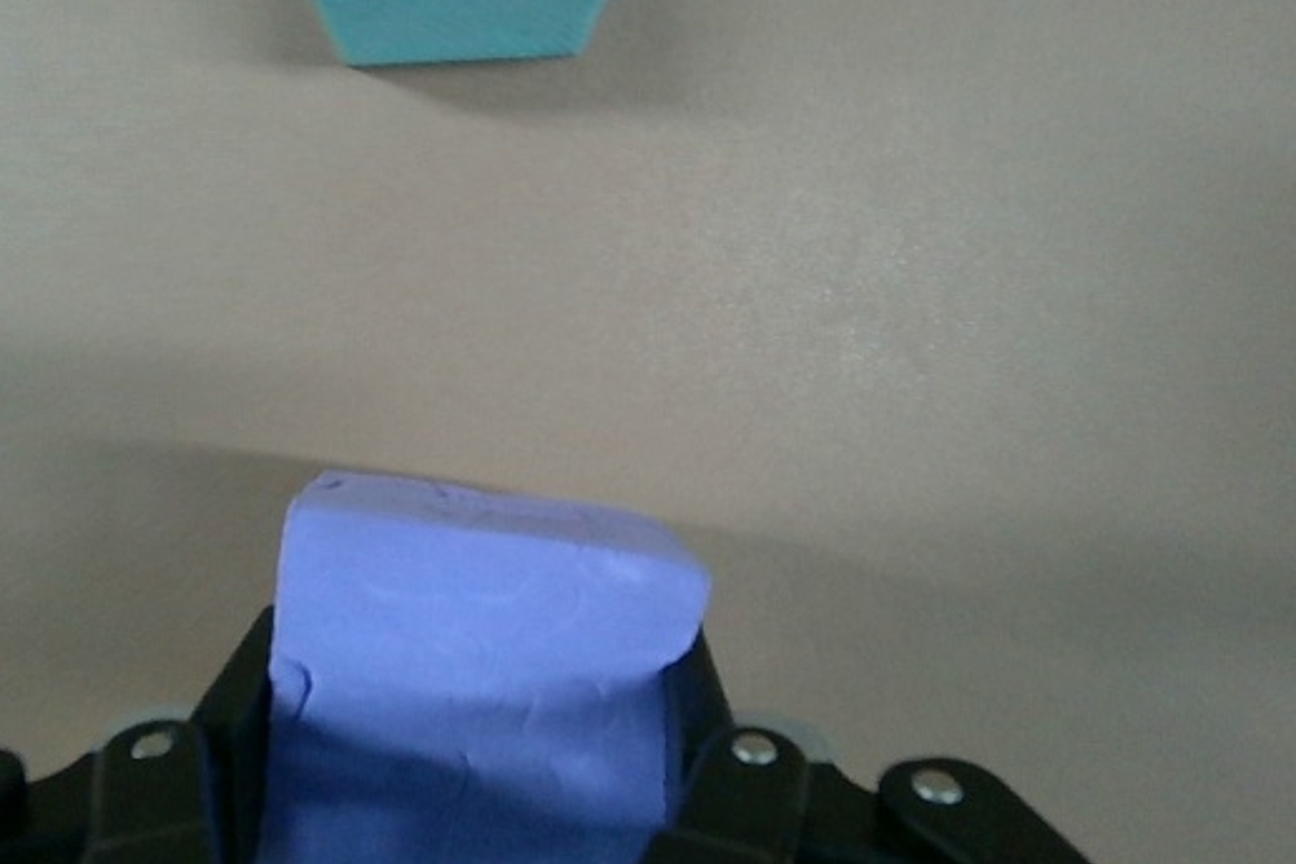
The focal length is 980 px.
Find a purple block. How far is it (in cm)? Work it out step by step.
Pixel: (473, 734)
Endpoints: (276, 688), (671, 725)
Size in pixels = sqrt((671 - 276)^2 + (725 - 688)^2) = 397 px
Actual size ≈ 5.2 cm
Distance = focal length * actual size / size in pixels = 980 * 5.2 / 397 = 12.8 cm
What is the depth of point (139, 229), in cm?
23.7
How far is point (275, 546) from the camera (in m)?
0.238
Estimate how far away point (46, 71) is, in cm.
23.6
